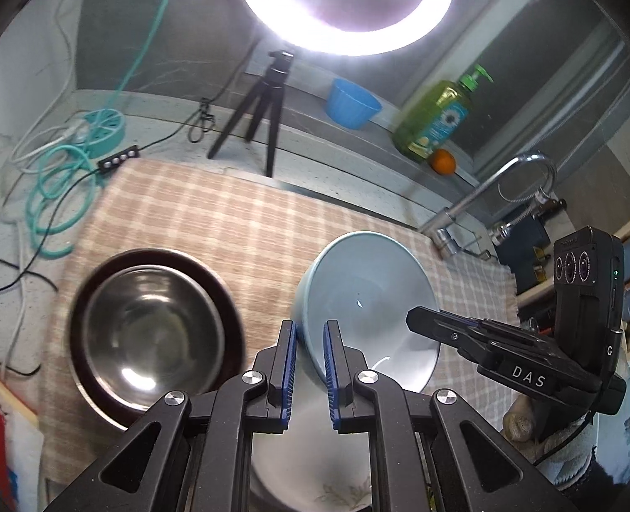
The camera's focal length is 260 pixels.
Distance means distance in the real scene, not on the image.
How far apart, point to point, are the spot at pixel (436, 276) and the spot at pixel (431, 267)?
1.8cm

I'm trying to figure out if the spot at pixel (200, 354) or the spot at pixel (431, 267) is closer to the camera. Which?
the spot at pixel (200, 354)

Find out if the spot at pixel (198, 199) is farther than 50cm from the camera
Write 1 for yes and 0 for no.
0

Would you say the spot at pixel (96, 328) sits under 7cm away from the camera? Write 1 for yes and 0 for no.
0

Distance of the spot at pixel (147, 385) from the lens?
14.9cm

From the camera, how far is the spot at pixel (495, 225)?
47.6cm

distance camera the spot at pixel (436, 276)
42.3cm

How far apart are the spot at pixel (96, 328) and the spot at pixel (200, 354) in real space, point to point?
8.4cm

